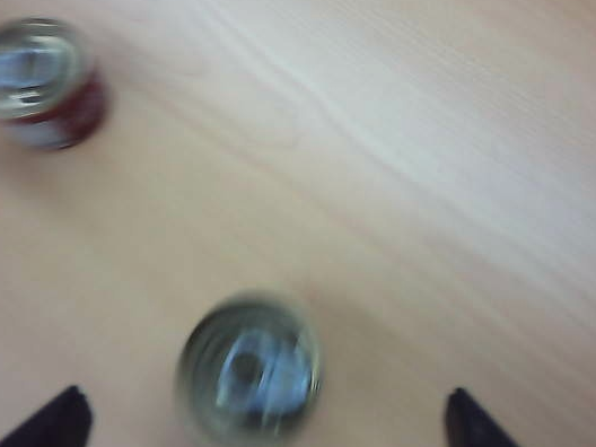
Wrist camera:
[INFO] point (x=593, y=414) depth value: 0.22 m.
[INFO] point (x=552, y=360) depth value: 0.23 m.
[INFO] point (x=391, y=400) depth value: 0.23 m.
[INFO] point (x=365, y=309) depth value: 0.24 m.
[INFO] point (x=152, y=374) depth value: 0.23 m.
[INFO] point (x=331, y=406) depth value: 0.23 m.
